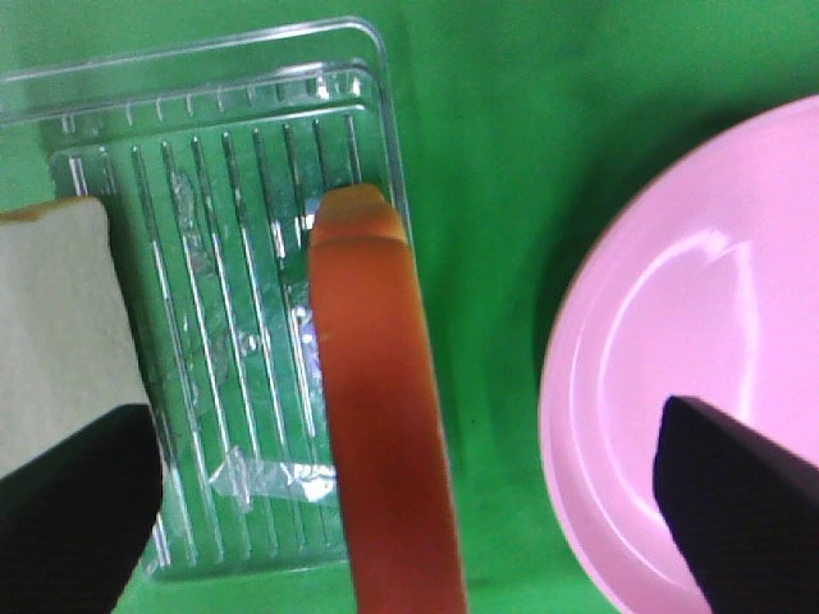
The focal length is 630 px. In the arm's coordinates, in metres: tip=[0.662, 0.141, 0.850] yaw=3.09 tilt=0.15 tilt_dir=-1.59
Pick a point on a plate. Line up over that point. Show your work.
Plate: at (692, 299)
Spot straight below the gripper: (406, 444)
Gap right in the image ~ 0.103 m
Gap up in the image ~ 0.004 m
Image right, in the arm's axes = (cos(yaw), sin(yaw)) = (cos(3.09), sin(3.09)) = (-0.999, 0.052)
Image up, in the arm's axes = (-sin(yaw), cos(yaw)) = (-0.052, -0.999)
Move = gap right * image right + gap up * image up = 0.103 * (-0.999, 0.052) + 0.004 * (-0.052, -0.999) = (-0.103, 0.001) m
Goal = tip + move = (0.662, 0.141) + (-0.103, 0.001) = (0.559, 0.142) m
Length of the move = sqrt((-0.103)**2 + 0.001**2) = 0.103 m
Lined up already (within 0.02 m)? 0.103 >= 0.02, so no
